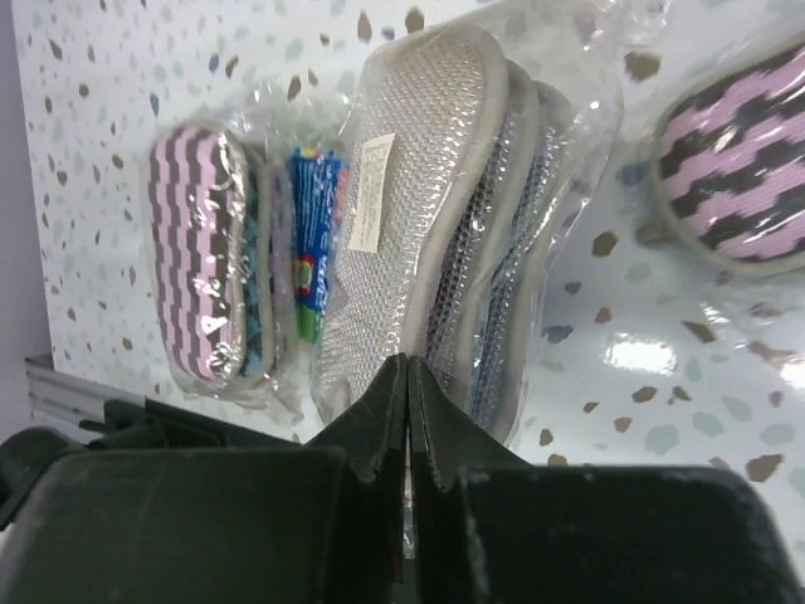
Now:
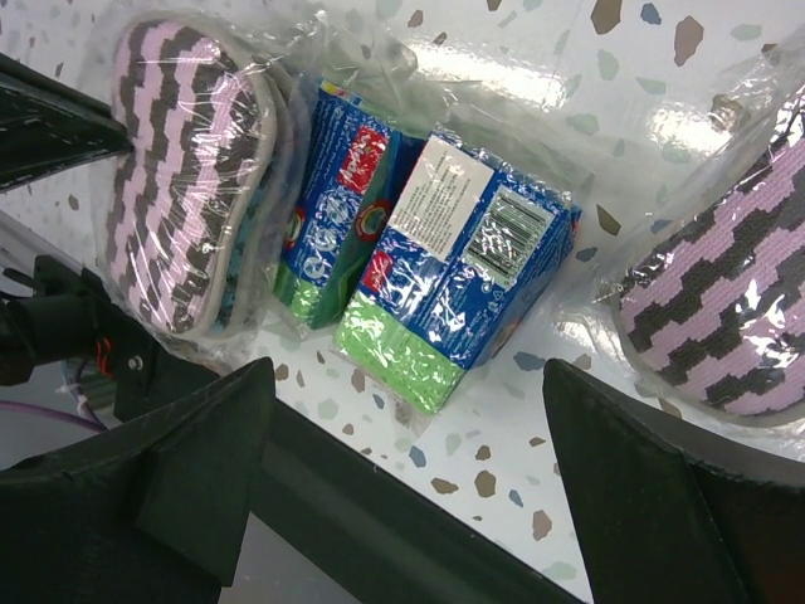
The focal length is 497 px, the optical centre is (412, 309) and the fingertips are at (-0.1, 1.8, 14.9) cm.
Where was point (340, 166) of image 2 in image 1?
[328, 209]
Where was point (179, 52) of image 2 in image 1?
[176, 142]
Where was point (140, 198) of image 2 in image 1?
[171, 269]
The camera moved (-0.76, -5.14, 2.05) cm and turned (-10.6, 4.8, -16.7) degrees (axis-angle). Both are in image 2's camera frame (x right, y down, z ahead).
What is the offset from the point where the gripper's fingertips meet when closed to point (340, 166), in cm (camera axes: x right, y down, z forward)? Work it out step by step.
Same point in image 1: (328, 209)
Lens distortion: small
Corrected for the turn = (328, 209) rotated by (10.6, -4.8, 16.7) degrees = (327, 79)
Parallax in y = 79 - 166 = -87 px
Pixels from centre = 79 - 309 = -230 px
Depth = (focal length · move down - pixels from centre · move ahead) / parallax = (497 · (-5.14) - (-230) · 2.05) / (-87) = (-2554.58 - (-471.5)) / (-87) = -2083.08 / (-87) = 23.9 cm
Right of the camera = (x - centre x) · depth / focal length = (340 - 412) · 23.9 / 497 = -3.5 cm
Down from the camera = (y - centre y) · depth / focal length = (166 - 309) · 23.9 / 497 = -6.9 cm
Offset = (right, down, depth) - fingertips = (-3.5, -6.9, 23.9) - (-0.1, 1.8, 14.9) = (-3.4, -8.7, 9.0) cm
Would the fingertips close on that exact spot? no
